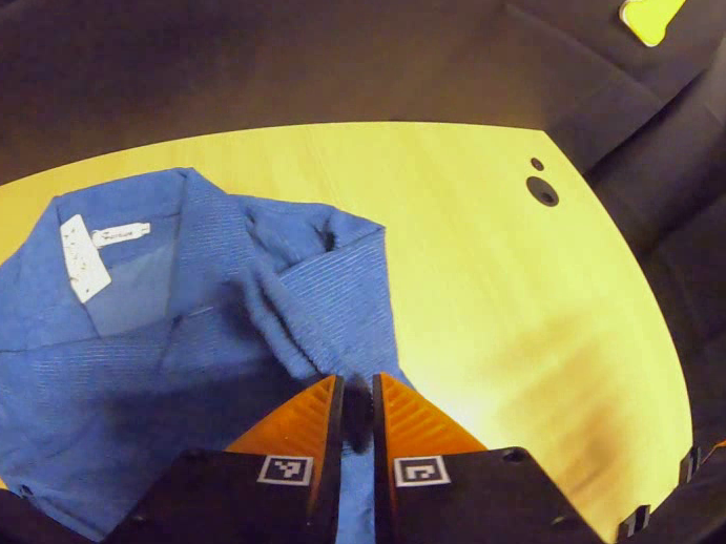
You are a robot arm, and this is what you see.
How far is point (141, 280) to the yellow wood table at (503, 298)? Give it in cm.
It comes to 29.2 centimetres.
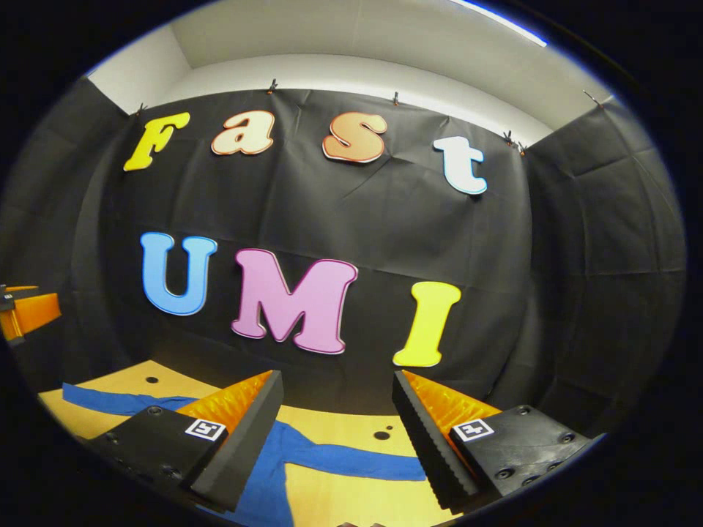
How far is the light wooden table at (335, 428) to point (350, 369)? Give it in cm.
It comes to 24.8 centimetres.
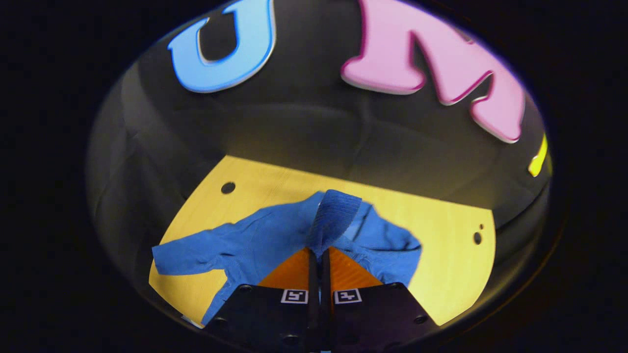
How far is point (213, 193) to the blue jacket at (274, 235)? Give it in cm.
It comes to 28.6 centimetres.
